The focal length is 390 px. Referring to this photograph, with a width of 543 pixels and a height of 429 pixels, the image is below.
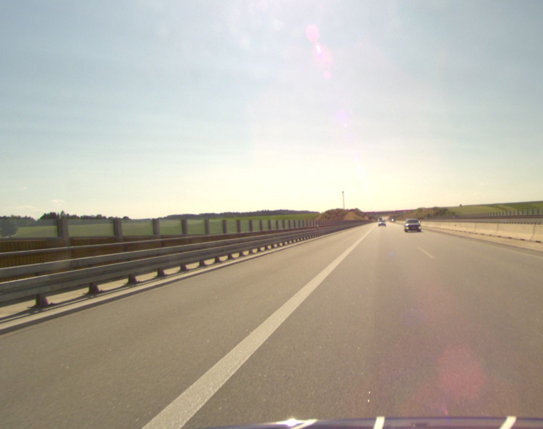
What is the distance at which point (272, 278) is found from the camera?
470 inches

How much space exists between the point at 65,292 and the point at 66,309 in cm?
39

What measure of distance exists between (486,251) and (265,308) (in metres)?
12.4

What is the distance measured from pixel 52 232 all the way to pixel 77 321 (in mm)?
3738

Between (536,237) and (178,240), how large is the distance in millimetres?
15848

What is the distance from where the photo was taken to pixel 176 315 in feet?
26.4

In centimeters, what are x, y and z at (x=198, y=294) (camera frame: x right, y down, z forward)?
(-157, 193, 1007)

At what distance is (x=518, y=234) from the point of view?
1849 centimetres

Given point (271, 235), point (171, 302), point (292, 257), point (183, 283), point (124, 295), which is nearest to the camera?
point (171, 302)

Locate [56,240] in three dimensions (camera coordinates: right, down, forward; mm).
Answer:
(-4870, 640, 11161)

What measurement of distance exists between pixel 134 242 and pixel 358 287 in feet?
25.0

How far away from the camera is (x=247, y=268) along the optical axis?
15.2 meters

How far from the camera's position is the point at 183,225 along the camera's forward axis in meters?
17.0

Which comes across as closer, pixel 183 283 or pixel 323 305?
pixel 323 305

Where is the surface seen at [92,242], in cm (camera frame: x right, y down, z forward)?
(-451, 79, 1223)

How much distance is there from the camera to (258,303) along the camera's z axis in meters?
8.39

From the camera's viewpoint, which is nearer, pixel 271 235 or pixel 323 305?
pixel 323 305

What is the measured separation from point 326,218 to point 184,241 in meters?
40.6

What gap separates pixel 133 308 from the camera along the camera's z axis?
9148 millimetres

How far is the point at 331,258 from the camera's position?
16918mm

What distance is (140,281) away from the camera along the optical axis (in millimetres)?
12786

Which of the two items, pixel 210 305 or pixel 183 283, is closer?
pixel 210 305

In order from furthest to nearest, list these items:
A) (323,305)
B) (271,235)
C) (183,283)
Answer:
(271,235)
(183,283)
(323,305)
